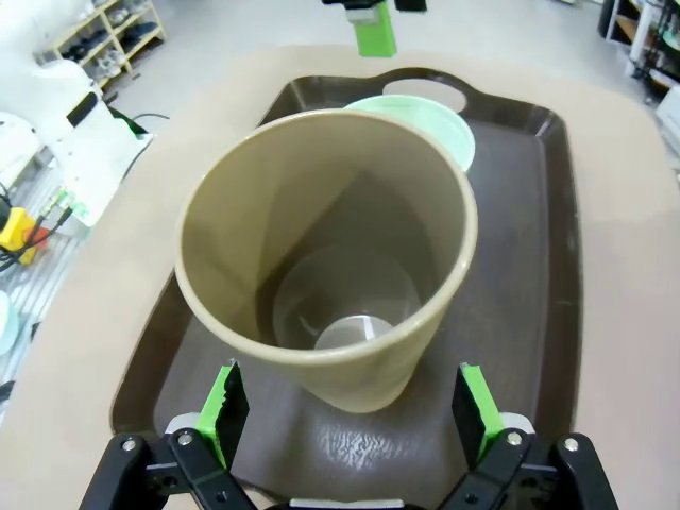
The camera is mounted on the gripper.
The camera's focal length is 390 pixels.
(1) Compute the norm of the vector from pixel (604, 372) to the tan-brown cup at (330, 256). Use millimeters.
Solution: Approximately 206 millimeters.
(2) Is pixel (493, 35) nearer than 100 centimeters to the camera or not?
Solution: No.
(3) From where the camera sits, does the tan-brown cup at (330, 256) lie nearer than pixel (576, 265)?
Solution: Yes.
